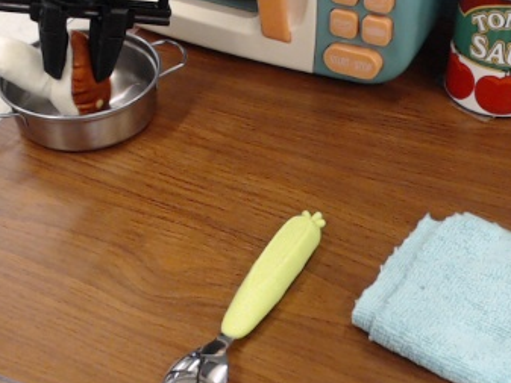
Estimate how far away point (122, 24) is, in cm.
53.5
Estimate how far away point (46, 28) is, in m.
0.524
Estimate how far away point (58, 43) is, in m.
0.533
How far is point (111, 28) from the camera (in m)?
0.535
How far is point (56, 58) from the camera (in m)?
0.541
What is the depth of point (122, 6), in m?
0.531
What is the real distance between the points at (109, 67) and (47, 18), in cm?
4.9
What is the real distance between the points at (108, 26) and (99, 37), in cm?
1.8
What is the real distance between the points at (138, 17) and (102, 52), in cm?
3.0
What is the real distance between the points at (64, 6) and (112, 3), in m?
0.028
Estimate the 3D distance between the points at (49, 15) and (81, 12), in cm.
2.1
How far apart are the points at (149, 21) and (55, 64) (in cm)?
6.1
